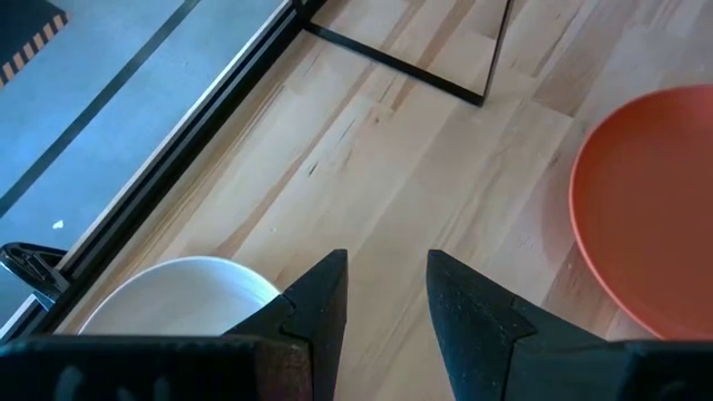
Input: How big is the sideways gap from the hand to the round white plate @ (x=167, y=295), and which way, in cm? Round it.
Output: left 17 centimetres
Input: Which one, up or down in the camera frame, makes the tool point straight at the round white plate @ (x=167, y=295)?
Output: down
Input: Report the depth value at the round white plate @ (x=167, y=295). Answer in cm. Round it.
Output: 31 centimetres
